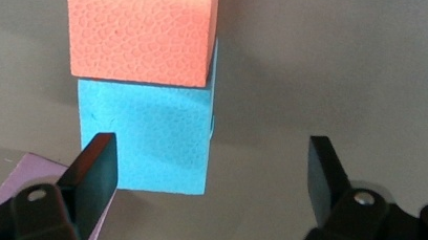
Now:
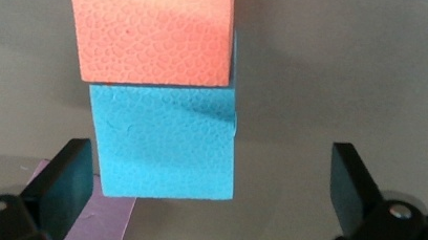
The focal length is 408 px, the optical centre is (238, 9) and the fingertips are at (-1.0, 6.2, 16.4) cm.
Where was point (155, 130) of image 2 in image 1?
[135, 125]
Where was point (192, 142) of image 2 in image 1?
[169, 137]
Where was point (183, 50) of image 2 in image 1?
[165, 52]
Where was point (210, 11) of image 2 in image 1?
[191, 17]
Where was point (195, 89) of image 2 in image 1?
[175, 88]
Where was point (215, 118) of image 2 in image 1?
[191, 117]
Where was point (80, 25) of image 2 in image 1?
[73, 24]
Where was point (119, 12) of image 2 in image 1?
[109, 13]
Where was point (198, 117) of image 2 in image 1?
[176, 115]
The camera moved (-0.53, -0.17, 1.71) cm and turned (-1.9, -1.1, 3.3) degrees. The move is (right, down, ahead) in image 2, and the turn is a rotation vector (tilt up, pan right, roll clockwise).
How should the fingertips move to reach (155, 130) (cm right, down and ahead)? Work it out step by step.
In image 1: (135, 125)
Lens distortion: small
Without the rotation = (135, 125) rotated by (1.9, 1.1, -3.3) degrees = (151, 115)
Disparity in y = 115 - 130 = -15 px
Pixels from centre = 115 - 9 = 106 px
Depth = (focal length * move down - pixels from centre * move ahead) / disparity = (408 * (-0.17) - 106 * 1.71) / (-15) = (-69.36 - 181.26) / (-15) = -250.62 / (-15) = 16.7 cm
Right of the camera = (x - centre x) * depth / focal length = (155 - 238) * 16.7 / 408 = -3.4 cm
Down from the camera = (y - centre y) * depth / focal length = (130 - 9) * 16.7 / 408 = 5.0 cm
Offset = (right, down, depth) - fingertips = (-3.4, 5.0, 16.7) - (-1.0, 6.2, 16.4) = (-2.4, -1.2, 0.3) cm
Between the fingers? maybe
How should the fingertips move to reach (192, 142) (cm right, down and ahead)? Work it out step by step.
In image 1: (169, 137)
Lens distortion: small, but the parallax is too slight for a reliable depth
Estimated depth ~ 17.1 cm
Right of the camera = (x - centre x) * depth / focal length = (192 - 238) * 17.1 / 408 = -1.9 cm
Down from the camera = (y - centre y) * depth / focal length = (142 - 9) * 17.1 / 408 = 5.6 cm
Offset = (right, down, depth) - fingertips = (-1.9, 5.6, 17.1) - (-1.0, 6.2, 16.4) = (-0.9, -0.6, 0.7) cm
Between the fingers? maybe
